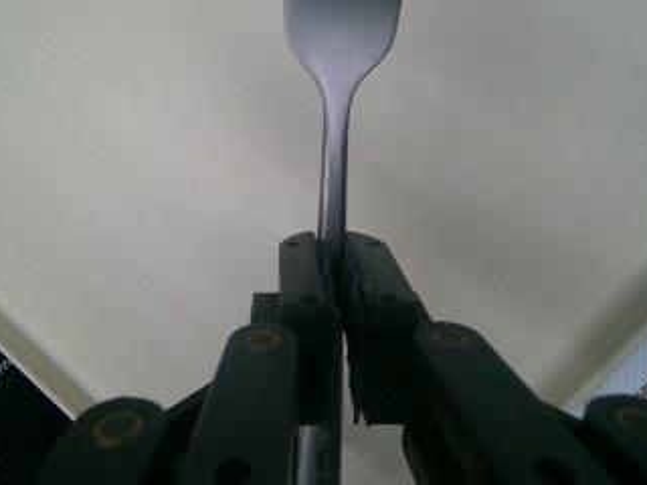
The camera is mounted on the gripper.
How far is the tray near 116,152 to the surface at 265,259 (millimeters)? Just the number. 81
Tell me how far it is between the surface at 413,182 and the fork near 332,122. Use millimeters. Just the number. 78
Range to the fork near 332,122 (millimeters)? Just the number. 83
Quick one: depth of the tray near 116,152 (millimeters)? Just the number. 182
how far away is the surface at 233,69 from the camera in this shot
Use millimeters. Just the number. 166
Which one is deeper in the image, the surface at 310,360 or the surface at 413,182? surface at 413,182
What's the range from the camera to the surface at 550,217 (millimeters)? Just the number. 146
